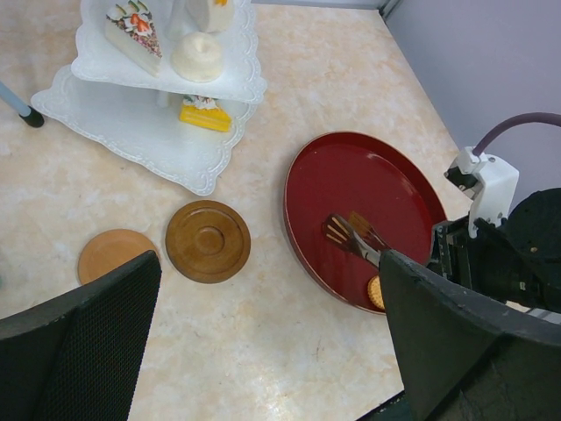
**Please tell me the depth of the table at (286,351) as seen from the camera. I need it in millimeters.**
About 474 mm.

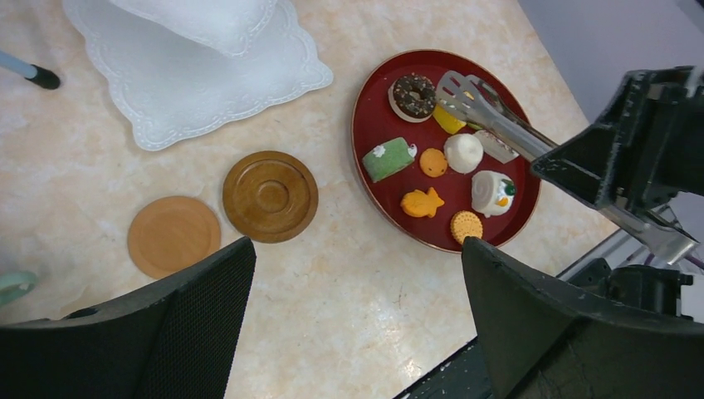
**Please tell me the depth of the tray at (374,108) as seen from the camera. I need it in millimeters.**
About 500 mm.

